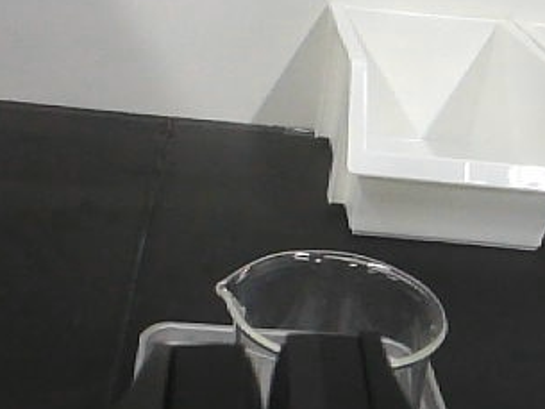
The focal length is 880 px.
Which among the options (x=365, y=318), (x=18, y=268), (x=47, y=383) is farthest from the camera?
(x=18, y=268)

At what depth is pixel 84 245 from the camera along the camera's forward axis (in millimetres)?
542

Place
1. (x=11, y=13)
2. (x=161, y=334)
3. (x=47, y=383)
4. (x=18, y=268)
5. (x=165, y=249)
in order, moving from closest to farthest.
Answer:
(x=47, y=383)
(x=161, y=334)
(x=18, y=268)
(x=165, y=249)
(x=11, y=13)

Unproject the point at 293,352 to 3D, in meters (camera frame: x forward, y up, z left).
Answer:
(0.110, -0.018, -0.003)

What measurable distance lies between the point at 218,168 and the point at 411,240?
164 millimetres

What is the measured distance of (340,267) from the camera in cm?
34.3

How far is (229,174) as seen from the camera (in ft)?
2.187

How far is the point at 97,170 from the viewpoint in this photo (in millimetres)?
647

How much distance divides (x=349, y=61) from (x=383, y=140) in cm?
18.7

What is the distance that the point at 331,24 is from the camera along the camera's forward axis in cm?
70.7

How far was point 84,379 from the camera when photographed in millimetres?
423

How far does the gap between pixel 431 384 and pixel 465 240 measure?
0.195 m

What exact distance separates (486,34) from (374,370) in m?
0.680

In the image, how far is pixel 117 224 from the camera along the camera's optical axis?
1.879ft

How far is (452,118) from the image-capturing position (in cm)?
76.2

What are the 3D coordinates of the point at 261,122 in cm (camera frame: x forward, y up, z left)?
(78.2, 7.3, 0.9)

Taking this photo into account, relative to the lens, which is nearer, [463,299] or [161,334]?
[161,334]

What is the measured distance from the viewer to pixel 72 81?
76.3 cm

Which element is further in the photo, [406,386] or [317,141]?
[317,141]

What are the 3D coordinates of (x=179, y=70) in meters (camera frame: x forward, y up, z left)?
(0.762, 0.117, 0.080)

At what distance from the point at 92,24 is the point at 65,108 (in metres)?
0.076

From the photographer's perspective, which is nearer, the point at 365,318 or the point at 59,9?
the point at 365,318

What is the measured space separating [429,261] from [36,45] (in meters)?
0.390
